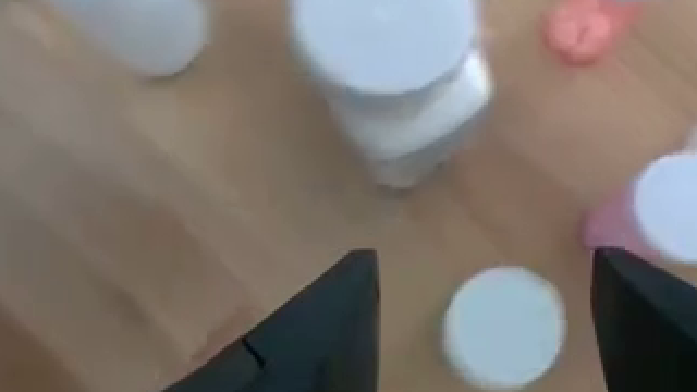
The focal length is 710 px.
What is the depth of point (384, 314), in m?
0.217
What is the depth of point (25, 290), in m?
0.353
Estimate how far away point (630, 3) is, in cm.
18.7
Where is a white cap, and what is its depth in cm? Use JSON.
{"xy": [506, 316], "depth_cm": 15.9}
